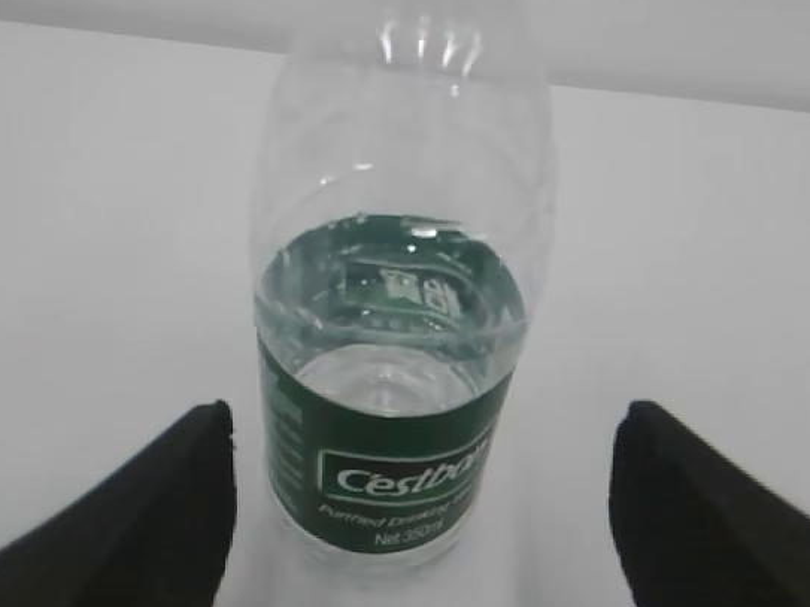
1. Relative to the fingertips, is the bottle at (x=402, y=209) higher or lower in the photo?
higher
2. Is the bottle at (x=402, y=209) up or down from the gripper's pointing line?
down
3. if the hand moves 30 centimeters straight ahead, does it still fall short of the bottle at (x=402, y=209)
nope
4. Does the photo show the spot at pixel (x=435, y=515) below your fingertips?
yep
